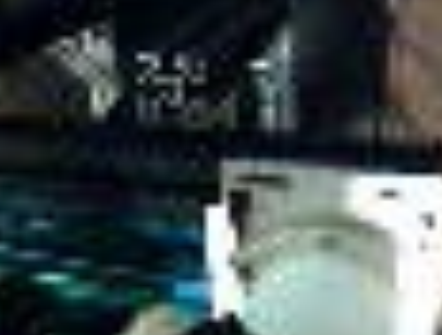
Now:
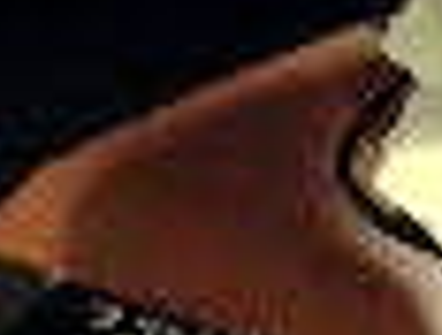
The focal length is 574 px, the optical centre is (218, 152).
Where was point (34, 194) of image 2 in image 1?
out of view
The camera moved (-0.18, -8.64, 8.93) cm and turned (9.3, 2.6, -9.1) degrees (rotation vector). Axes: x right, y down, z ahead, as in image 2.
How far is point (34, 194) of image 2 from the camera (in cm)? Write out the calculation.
Match in image 1: out of view, so can't triangulate
Estimated depth ≈ 15.9 cm
